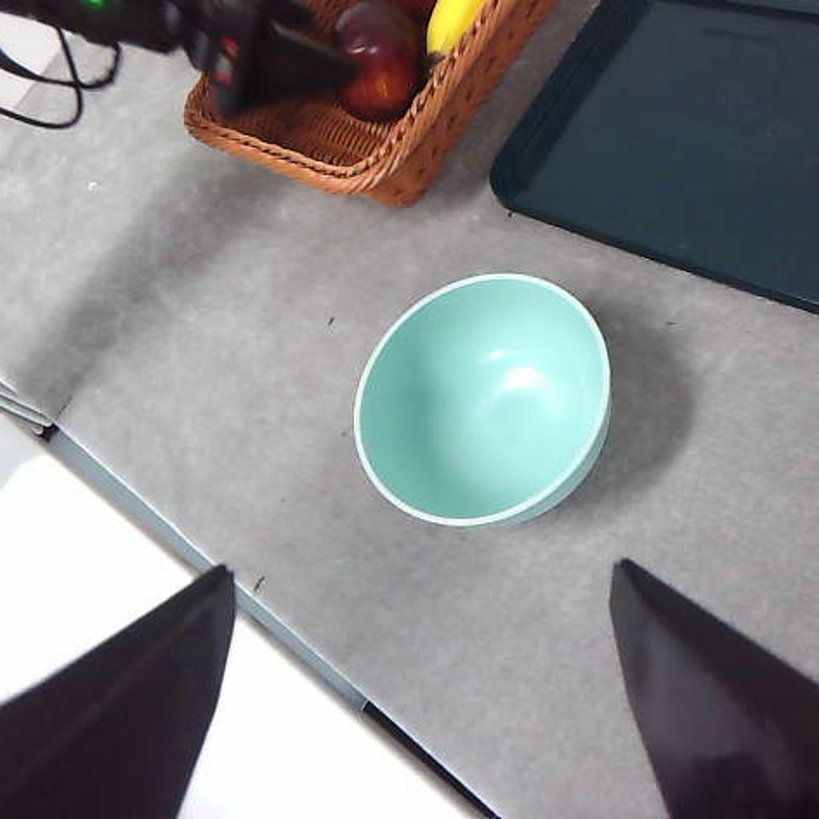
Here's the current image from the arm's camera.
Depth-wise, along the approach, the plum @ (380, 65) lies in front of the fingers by 0.393 meters.
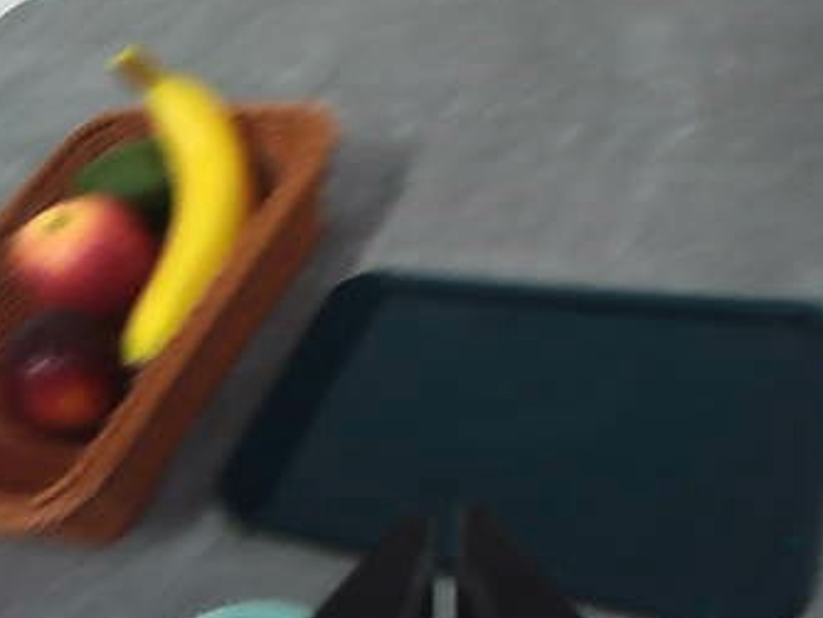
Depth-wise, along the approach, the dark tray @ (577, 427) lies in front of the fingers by 0.323 meters.
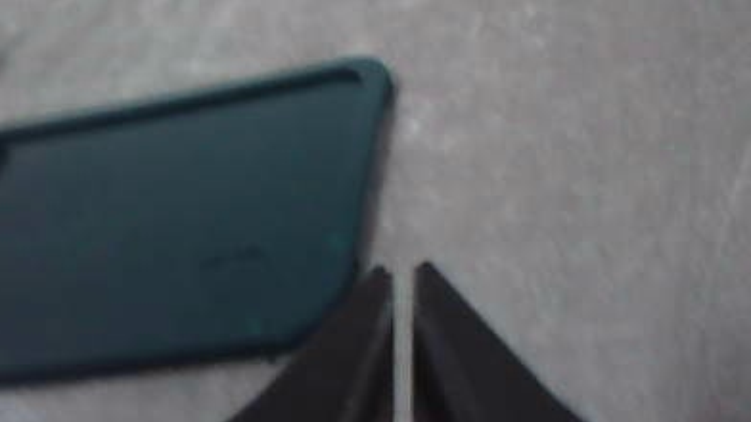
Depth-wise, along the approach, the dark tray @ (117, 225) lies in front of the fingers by 0.214 meters.
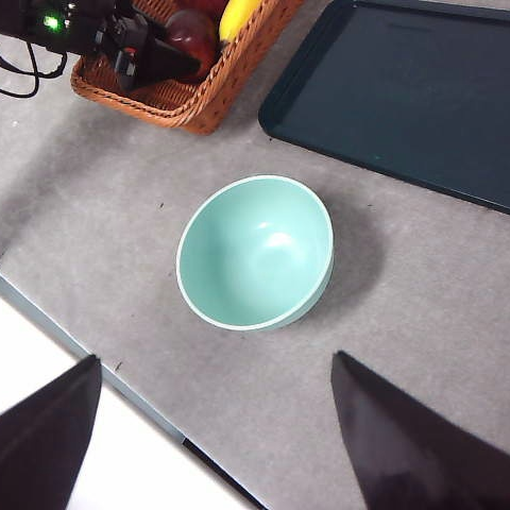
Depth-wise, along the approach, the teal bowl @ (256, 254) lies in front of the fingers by 0.260 meters.
